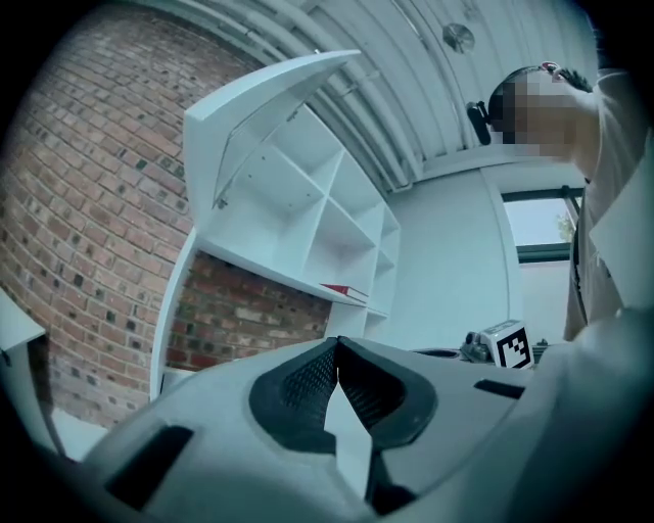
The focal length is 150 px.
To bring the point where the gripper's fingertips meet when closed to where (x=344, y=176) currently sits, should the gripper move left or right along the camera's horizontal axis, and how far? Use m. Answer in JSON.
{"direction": "right", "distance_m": 0.073}

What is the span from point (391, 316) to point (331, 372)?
4.261 ft

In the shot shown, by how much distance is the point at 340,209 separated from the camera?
59.8cm

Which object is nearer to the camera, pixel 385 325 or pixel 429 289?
pixel 385 325

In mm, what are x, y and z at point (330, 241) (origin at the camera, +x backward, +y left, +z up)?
(-879, -3, 114)

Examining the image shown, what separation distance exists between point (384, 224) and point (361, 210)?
21.6cm

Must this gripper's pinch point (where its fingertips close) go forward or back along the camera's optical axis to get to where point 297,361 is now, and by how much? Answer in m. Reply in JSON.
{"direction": "back", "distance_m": 0.037}

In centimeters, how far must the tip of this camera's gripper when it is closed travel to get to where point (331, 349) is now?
1.8

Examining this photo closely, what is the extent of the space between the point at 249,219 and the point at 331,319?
634mm

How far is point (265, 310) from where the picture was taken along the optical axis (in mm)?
661

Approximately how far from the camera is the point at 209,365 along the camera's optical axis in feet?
1.515

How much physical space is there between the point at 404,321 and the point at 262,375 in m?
1.313

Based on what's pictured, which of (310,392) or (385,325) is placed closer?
(310,392)

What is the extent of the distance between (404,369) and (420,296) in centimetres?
127.9

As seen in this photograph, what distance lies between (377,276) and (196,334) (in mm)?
1030

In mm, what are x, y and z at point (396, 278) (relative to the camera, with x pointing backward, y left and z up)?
(-1315, -597, -151)

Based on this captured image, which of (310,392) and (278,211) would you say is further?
(278,211)

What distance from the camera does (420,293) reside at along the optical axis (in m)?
1.129

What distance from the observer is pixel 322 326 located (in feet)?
2.965

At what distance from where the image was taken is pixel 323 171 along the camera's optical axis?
0.649 metres

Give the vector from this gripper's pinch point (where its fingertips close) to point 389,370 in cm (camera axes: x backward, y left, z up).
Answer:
(4.9, -2.0, 0.2)

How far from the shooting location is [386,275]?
0.993 meters

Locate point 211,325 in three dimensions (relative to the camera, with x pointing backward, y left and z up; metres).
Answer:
(-0.492, 0.463, -0.250)

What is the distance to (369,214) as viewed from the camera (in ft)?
3.051

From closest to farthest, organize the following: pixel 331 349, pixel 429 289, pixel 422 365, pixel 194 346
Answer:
pixel 422 365 < pixel 331 349 < pixel 194 346 < pixel 429 289

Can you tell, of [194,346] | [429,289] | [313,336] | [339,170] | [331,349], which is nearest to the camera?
[331,349]

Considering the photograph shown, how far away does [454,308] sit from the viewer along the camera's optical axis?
91.3cm
